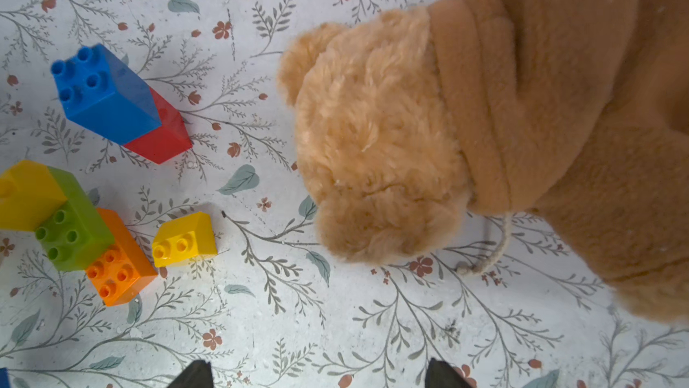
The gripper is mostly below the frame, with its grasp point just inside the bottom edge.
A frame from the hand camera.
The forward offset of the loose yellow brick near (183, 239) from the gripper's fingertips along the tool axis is 94 mm.
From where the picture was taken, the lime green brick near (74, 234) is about 183 mm away.
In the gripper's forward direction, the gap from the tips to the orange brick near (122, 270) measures 95 mm.
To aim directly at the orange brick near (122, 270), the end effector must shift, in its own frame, down.
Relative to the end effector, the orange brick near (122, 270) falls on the left.
